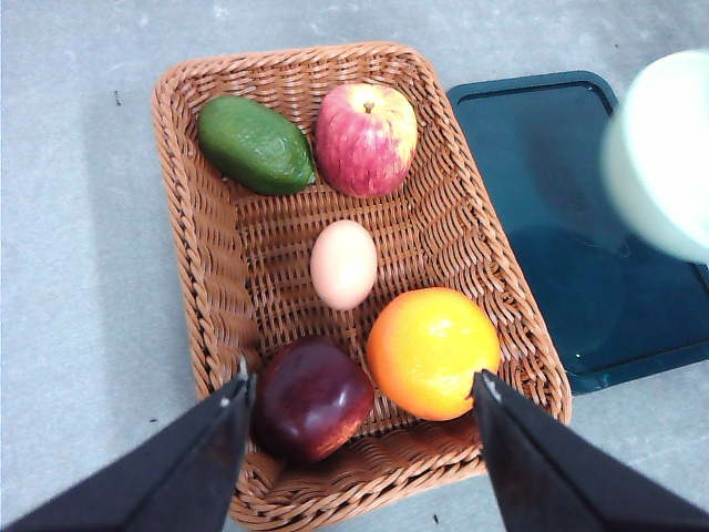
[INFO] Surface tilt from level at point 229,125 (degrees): 21
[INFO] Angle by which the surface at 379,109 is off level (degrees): 17
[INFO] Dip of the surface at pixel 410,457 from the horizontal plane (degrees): 70
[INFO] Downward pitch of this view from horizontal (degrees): 66
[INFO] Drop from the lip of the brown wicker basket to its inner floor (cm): 5.7
